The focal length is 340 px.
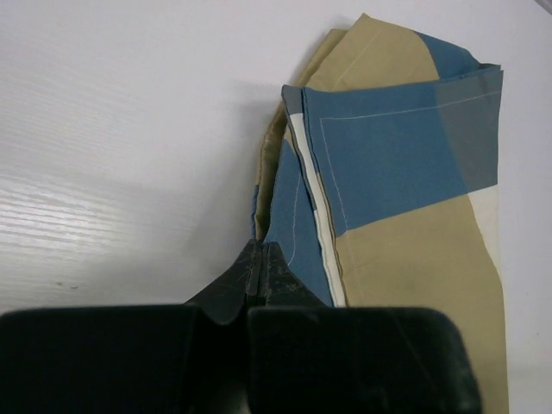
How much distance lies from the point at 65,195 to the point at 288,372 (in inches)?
7.50

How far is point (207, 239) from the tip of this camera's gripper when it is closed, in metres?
0.07

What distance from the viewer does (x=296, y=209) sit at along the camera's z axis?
0.690ft

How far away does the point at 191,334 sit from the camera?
40mm

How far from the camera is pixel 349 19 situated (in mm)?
306

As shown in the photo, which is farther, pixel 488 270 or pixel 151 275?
pixel 488 270

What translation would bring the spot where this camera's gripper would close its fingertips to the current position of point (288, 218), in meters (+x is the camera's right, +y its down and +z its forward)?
(0.012, -0.012, 0.055)

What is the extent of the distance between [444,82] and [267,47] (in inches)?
6.51

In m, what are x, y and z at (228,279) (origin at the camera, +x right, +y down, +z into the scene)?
(-0.015, 0.020, 0.100)

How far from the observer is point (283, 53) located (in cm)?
26.3

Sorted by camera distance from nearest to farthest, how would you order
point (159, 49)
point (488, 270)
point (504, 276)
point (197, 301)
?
point (197, 301) < point (159, 49) < point (488, 270) < point (504, 276)

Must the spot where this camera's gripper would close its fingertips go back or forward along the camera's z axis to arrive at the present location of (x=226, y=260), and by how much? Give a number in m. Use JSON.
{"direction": "forward", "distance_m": 0.066}

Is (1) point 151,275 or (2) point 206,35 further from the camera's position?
(2) point 206,35

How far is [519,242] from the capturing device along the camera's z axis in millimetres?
378

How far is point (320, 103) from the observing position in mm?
227

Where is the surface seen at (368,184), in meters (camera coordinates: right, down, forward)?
(0.065, -0.020, 0.243)

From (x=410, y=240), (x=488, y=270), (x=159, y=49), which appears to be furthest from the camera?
(x=488, y=270)

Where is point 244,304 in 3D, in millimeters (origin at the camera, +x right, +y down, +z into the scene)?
(-8, 22, 81)

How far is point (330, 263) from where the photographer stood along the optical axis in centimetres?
22.1

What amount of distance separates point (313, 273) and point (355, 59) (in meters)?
0.17

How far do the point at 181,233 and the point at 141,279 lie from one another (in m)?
0.04

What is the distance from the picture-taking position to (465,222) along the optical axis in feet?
0.97

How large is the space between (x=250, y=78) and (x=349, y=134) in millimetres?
83

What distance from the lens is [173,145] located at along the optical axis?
0.21 metres

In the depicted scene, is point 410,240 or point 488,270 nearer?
point 410,240

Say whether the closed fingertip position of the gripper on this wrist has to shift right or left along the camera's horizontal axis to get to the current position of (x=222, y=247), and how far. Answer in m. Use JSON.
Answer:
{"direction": "left", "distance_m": 0.030}

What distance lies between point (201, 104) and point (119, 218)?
9.1 cm
